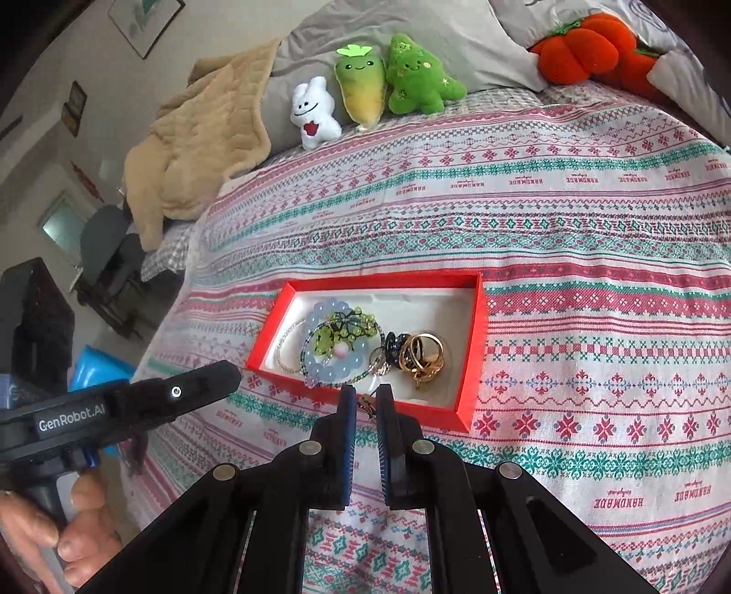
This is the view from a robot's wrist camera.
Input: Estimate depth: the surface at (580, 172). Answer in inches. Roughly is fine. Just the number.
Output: 9
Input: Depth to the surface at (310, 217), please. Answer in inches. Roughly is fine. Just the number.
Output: 16
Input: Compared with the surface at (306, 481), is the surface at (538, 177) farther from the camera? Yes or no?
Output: yes
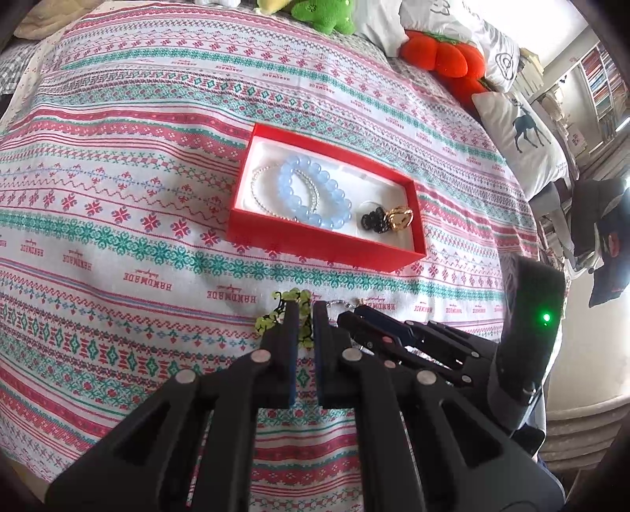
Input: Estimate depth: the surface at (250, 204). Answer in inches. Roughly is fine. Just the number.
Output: 7
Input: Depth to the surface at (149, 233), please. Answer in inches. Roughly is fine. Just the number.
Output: 7
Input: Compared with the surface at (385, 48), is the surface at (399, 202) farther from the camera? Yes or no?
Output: no
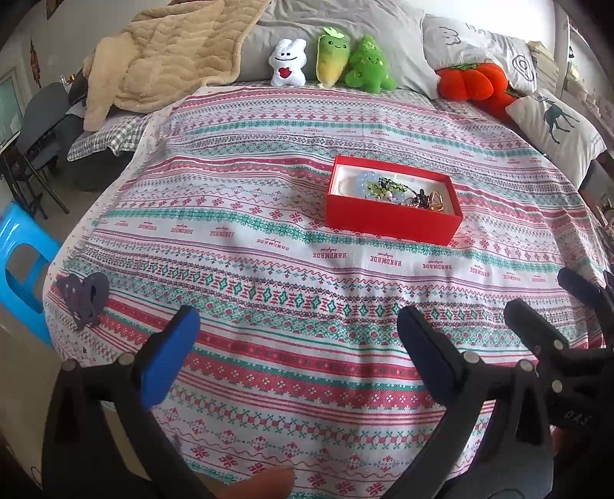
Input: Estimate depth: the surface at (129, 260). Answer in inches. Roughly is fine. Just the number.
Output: 11
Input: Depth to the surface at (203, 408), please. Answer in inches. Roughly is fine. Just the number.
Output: 7
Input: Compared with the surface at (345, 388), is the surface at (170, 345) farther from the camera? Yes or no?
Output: no
